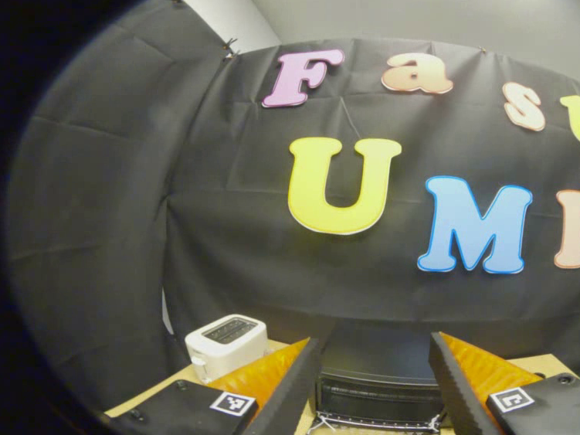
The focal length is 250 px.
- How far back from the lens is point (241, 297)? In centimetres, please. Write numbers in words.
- Eighty-three centimetres.
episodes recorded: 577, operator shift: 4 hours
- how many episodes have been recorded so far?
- 577 episodes have been recorded so far.
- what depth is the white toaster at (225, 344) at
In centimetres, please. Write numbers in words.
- Forty-nine centimetres.
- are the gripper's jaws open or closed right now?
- the jaws are open, with a wide gap between them.
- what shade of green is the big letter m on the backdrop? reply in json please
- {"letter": "m", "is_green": false, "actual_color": "blue"}
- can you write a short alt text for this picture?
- a robot gripper's view of a table in front of a black cloth backdrop decorated with big colorful letters.
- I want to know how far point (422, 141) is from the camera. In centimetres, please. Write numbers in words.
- Sixty-three centimetres.
